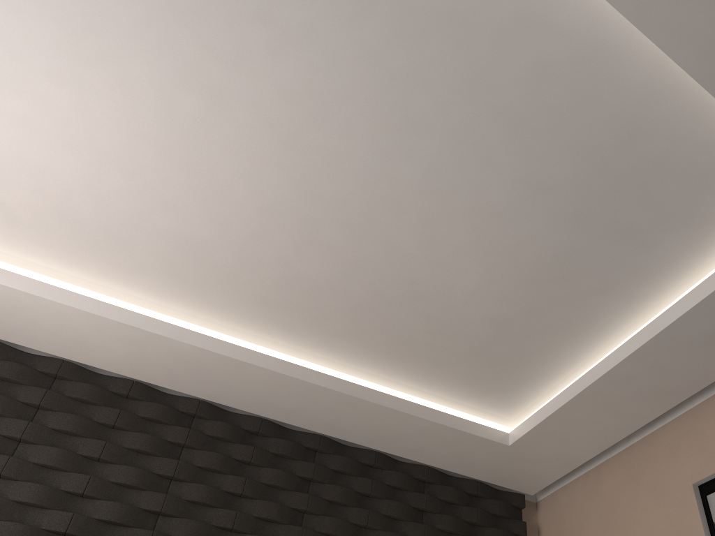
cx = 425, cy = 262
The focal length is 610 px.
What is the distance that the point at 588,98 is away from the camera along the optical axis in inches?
93.2

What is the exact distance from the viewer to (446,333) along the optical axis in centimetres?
349

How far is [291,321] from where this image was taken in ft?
11.5

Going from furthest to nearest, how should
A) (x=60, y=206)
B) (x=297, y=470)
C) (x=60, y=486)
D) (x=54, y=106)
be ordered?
1. (x=297, y=470)
2. (x=60, y=486)
3. (x=60, y=206)
4. (x=54, y=106)

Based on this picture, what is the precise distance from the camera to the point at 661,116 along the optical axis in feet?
7.90

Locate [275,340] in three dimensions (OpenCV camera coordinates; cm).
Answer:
(-89, 46, 364)

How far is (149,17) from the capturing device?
88.2 inches

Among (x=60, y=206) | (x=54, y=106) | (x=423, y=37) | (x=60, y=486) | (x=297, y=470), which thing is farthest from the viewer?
(x=297, y=470)

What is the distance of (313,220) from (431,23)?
44.4 inches

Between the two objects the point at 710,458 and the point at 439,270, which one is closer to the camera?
the point at 439,270

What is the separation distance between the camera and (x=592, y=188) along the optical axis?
8.79 ft

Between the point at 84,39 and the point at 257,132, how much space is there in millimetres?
700

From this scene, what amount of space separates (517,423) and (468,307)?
1.26 m

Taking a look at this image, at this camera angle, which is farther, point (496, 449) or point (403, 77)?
point (496, 449)

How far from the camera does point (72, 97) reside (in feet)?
8.22

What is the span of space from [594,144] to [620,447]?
232 centimetres

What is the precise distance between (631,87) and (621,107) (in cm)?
9

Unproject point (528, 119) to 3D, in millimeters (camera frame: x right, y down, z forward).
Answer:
(415, -568, 2452)

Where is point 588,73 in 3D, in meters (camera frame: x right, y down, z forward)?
(0.61, -0.70, 2.30)

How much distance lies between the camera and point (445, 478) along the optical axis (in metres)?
4.33

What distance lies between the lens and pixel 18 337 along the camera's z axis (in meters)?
3.46

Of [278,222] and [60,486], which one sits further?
[60,486]

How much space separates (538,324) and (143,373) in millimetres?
2339
